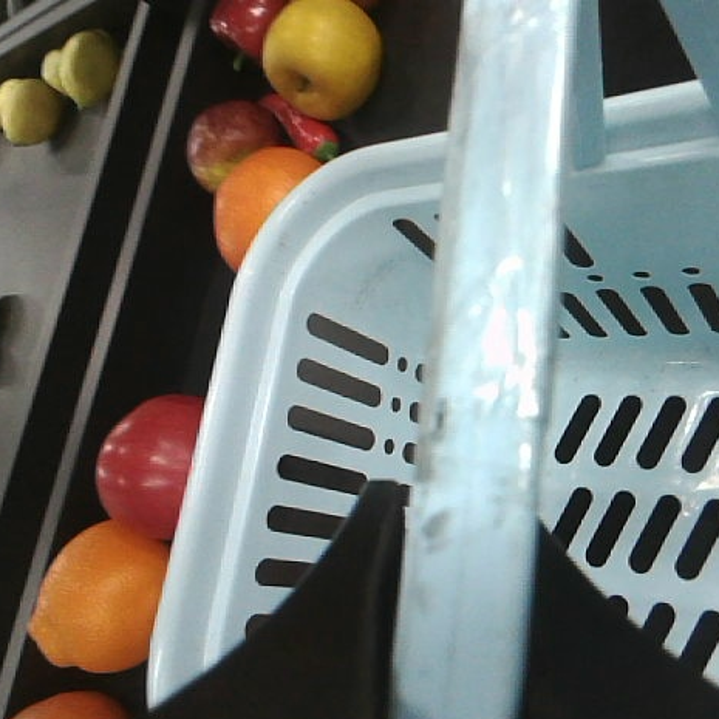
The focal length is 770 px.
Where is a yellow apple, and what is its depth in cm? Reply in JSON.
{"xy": [323, 50], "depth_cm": 49.4}
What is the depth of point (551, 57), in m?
0.088
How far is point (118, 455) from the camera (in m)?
0.465
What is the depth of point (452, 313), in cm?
8.1
